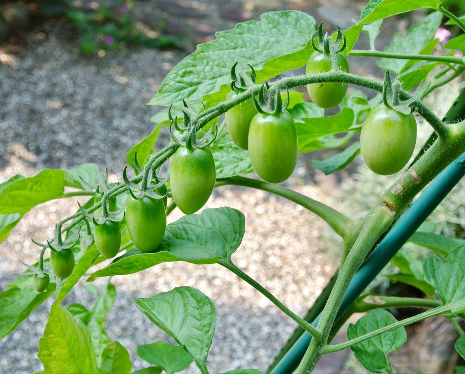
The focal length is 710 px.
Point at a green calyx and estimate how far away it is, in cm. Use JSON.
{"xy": [395, 94], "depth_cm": 34.2}
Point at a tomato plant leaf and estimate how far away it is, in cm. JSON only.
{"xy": [239, 50], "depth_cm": 42.0}
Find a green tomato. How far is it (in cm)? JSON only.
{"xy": [272, 146], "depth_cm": 35.3}
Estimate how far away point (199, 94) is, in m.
0.403
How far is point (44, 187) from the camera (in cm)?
46.9
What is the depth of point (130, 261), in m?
0.377
